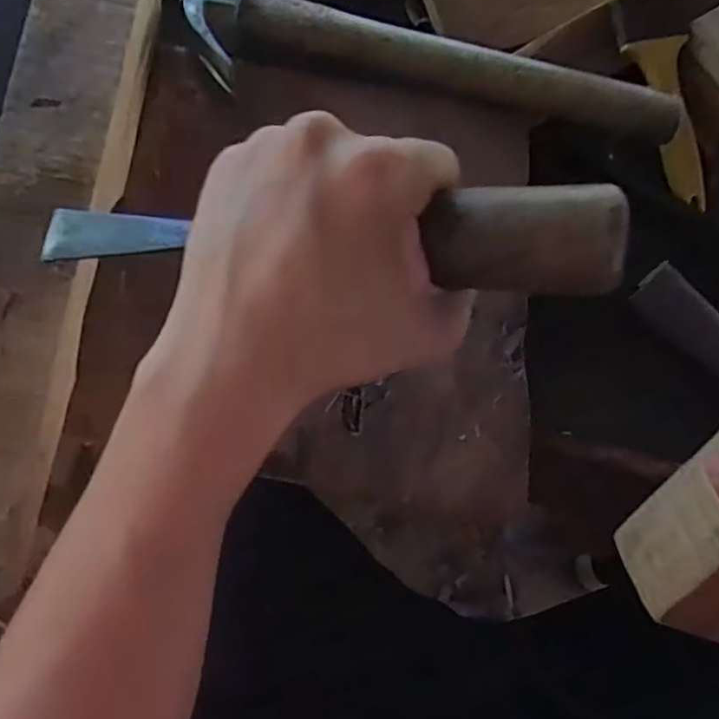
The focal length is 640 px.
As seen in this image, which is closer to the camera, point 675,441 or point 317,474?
point 317,474

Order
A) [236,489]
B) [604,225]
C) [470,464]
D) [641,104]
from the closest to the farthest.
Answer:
[604,225], [236,489], [470,464], [641,104]

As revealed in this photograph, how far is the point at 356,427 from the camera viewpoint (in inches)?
12.34

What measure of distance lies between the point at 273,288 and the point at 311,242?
1.8cm

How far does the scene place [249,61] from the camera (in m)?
0.357

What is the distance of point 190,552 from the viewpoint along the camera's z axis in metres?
0.228

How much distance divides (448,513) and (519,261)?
159mm

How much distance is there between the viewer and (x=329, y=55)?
35.7 centimetres

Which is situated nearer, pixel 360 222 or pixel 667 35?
pixel 360 222

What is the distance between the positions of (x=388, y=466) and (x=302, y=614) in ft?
0.601

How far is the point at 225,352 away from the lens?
19.6 cm

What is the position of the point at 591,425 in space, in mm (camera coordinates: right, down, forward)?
(160, 45, 441)

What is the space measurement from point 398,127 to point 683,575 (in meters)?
0.270

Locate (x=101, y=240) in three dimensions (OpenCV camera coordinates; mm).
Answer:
(-104, -48, 263)

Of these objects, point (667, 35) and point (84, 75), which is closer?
point (84, 75)

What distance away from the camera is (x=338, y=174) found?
7.07 inches

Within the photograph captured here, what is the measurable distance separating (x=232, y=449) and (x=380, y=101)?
24.2 centimetres

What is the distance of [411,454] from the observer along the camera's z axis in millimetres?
311

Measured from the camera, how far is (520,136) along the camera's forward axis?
1.196ft

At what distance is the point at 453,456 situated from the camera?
312mm

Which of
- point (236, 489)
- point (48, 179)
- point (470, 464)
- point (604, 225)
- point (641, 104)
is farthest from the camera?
point (641, 104)

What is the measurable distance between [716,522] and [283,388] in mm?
181

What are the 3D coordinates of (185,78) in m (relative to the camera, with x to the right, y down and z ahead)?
(-0.096, -0.154, 0.353)
